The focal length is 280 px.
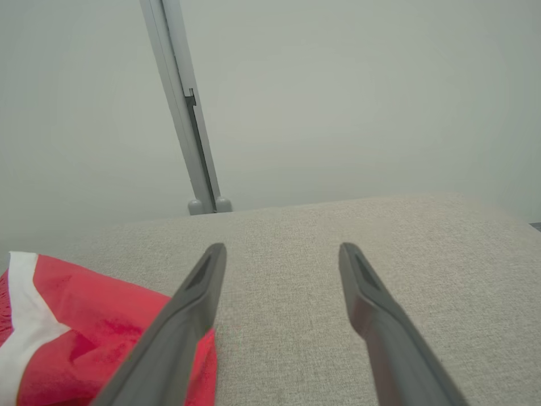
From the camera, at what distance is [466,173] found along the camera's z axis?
28.51 inches

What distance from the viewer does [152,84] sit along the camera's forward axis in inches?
24.30

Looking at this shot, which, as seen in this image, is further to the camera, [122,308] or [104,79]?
[104,79]

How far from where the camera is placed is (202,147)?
687mm

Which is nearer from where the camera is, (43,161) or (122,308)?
(122,308)

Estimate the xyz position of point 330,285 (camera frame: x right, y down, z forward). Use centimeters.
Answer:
(5.6, 7.8, 25.6)

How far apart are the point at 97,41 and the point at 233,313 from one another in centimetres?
61.9

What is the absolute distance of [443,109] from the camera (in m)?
0.645

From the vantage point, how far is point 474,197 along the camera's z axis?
0.388 metres

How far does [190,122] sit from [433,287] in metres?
0.600

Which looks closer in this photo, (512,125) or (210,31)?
(210,31)

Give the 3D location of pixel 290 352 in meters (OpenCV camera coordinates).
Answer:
(0.015, 0.111, 0.199)

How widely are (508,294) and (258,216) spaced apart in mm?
289

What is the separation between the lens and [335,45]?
1.920 ft

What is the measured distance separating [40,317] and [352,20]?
2.171 ft

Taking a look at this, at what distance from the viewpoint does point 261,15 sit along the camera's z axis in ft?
1.839

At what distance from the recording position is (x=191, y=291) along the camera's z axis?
80 mm
